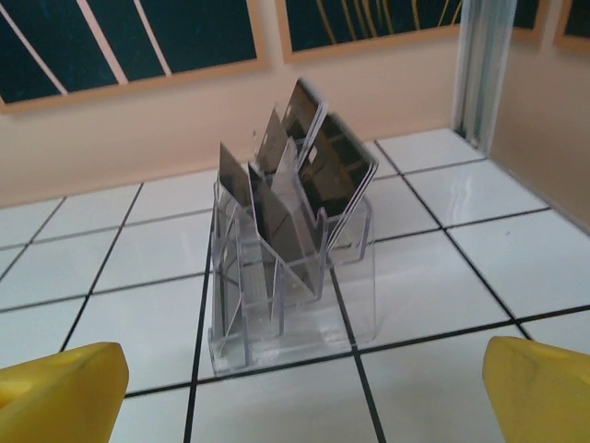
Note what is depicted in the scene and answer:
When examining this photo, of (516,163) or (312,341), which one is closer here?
(312,341)

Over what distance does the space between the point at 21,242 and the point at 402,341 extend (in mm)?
396

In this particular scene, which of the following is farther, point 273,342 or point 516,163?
point 516,163

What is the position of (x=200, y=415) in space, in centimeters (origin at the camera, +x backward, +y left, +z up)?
(-20.2, 5.3, -10.6)

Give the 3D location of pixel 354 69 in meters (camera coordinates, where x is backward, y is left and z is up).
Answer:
(-0.454, -0.075, 0.195)

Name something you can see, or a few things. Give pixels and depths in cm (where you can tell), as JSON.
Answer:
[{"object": "credit cards", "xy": [304, 175], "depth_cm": 23.9}, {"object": "clear plastic rack", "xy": [286, 286]}]

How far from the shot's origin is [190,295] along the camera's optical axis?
282 mm

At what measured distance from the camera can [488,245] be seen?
0.919 feet

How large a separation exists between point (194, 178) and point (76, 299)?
20.1 cm

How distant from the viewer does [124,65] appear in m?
0.425

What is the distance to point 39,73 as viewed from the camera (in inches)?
16.47

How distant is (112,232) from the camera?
14.81 inches

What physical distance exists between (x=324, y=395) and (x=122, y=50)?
0.424 meters

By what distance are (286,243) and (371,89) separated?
34.1cm

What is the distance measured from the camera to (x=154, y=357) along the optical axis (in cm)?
23.9

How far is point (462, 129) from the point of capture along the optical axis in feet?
1.618

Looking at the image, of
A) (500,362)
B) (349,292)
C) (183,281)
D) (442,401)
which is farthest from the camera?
(183,281)

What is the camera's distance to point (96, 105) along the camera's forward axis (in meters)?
0.442
